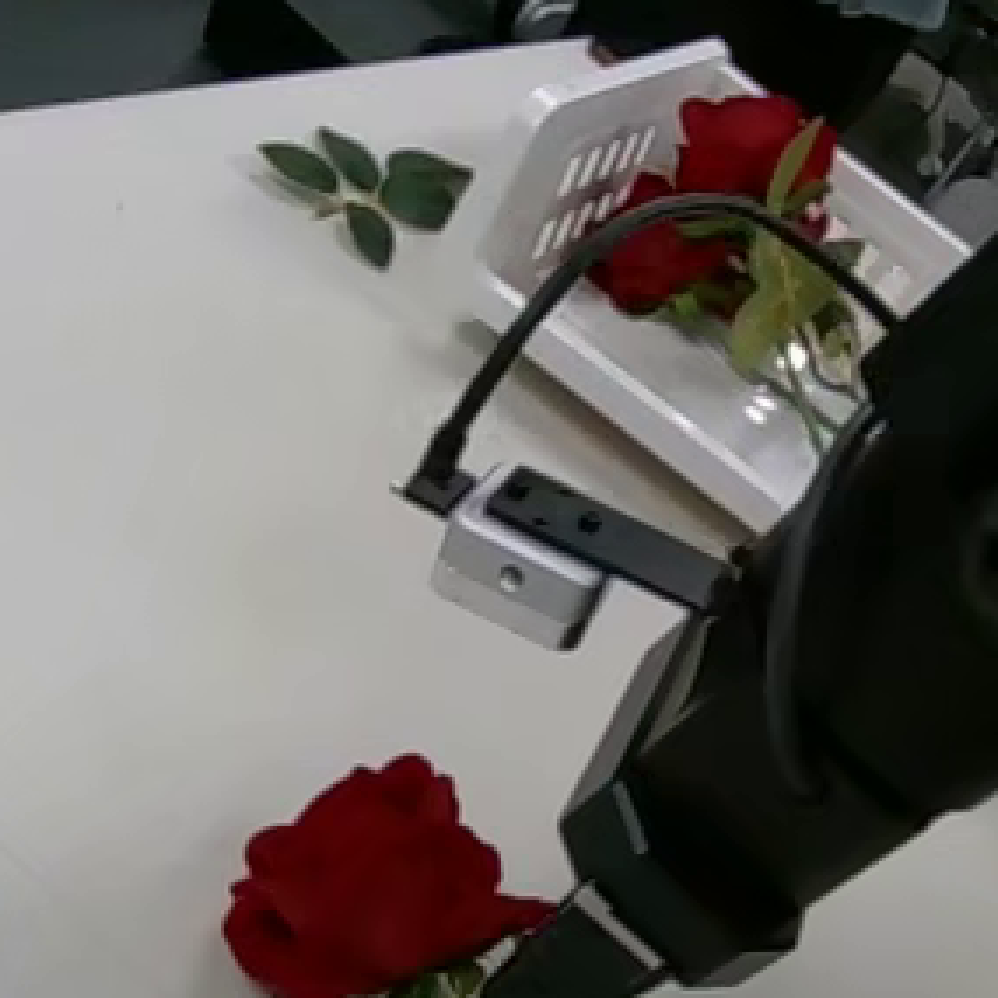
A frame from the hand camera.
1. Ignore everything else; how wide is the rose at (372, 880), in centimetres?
About 7.6 centimetres.
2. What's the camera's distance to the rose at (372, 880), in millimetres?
I'd estimate 396 millimetres.
